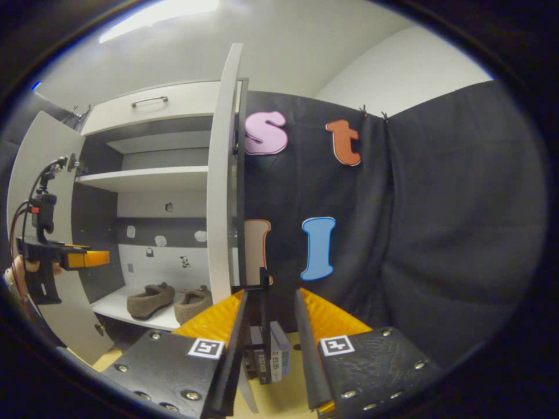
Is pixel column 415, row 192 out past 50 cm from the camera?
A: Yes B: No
A
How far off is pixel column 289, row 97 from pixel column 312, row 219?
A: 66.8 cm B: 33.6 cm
A
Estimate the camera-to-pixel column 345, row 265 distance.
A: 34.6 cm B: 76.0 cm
B
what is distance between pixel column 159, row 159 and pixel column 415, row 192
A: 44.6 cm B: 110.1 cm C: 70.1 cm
B
